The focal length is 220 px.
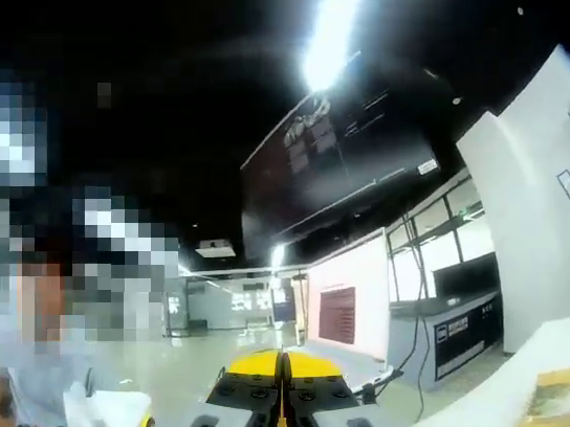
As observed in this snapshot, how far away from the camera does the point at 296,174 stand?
1.732ft

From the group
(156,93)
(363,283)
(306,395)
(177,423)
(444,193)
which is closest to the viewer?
(177,423)

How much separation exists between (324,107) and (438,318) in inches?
73.15

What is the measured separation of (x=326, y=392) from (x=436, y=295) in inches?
159.84

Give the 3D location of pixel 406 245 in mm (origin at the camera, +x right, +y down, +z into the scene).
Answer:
(2566, 596, 4168)

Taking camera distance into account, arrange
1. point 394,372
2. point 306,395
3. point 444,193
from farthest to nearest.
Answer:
point 444,193 > point 394,372 > point 306,395

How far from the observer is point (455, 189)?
111.20 inches

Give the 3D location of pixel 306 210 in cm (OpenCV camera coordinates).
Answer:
(4.7, -0.6, 48.4)

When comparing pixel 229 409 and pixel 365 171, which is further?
pixel 365 171

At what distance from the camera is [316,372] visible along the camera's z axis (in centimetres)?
7.7

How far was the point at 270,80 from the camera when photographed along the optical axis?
1678 millimetres

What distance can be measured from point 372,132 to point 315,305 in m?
0.436

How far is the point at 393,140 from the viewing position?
32.7cm

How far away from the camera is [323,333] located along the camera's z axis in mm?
464

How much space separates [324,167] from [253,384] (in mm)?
432

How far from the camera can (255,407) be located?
0.163 ft

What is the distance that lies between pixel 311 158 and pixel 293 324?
4944 millimetres

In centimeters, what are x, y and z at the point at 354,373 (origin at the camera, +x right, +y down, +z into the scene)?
(11.8, 25.8, 28.2)

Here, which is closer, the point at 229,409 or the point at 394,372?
the point at 229,409

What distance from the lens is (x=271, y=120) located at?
210.0cm

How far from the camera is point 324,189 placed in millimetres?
448

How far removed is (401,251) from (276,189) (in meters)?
4.567

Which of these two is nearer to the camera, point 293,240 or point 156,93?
point 293,240
